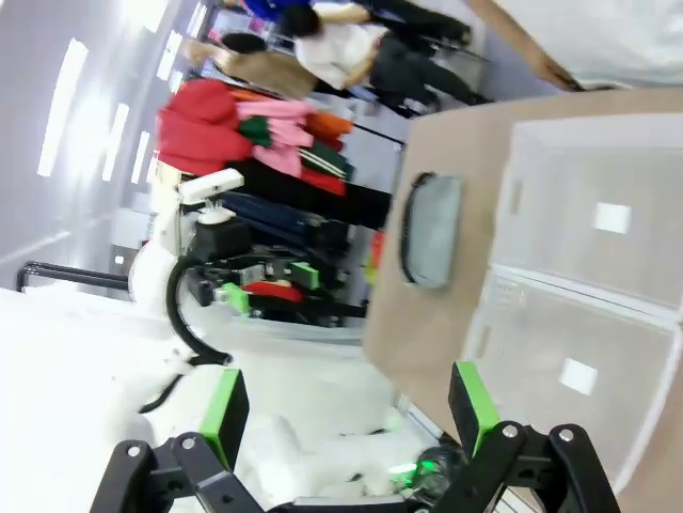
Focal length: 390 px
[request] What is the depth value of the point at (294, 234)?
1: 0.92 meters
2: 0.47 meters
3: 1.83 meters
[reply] 3: 1.83 meters
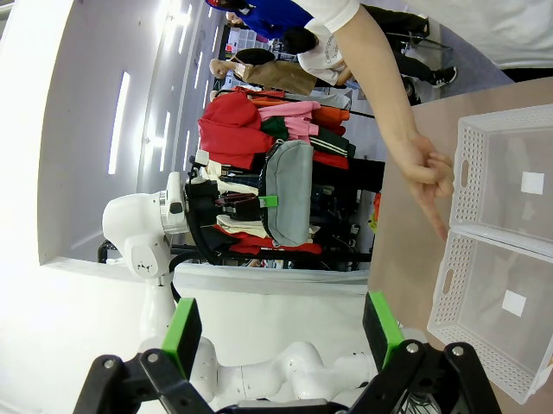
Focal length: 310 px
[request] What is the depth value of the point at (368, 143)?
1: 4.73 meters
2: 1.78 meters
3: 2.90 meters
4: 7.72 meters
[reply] 3: 2.90 meters
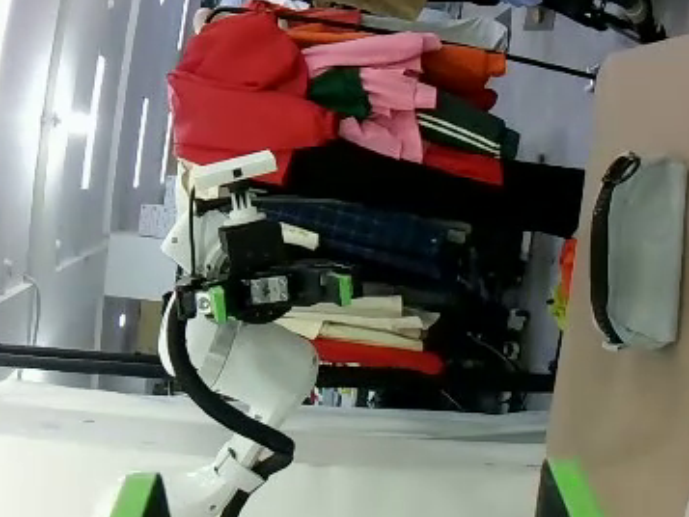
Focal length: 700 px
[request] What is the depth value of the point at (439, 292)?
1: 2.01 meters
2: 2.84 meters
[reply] 1: 2.01 meters
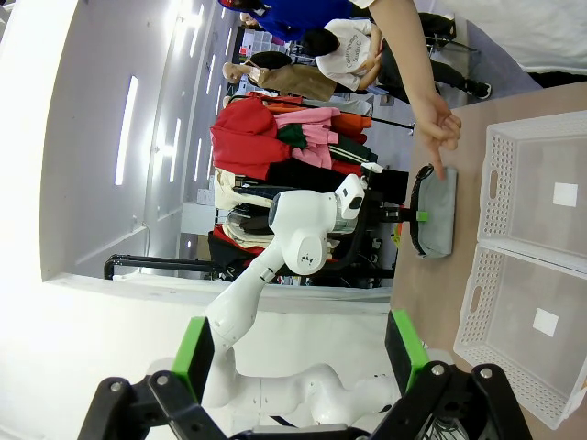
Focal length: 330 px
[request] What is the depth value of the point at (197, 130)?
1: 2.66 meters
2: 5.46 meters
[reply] 2: 5.46 meters
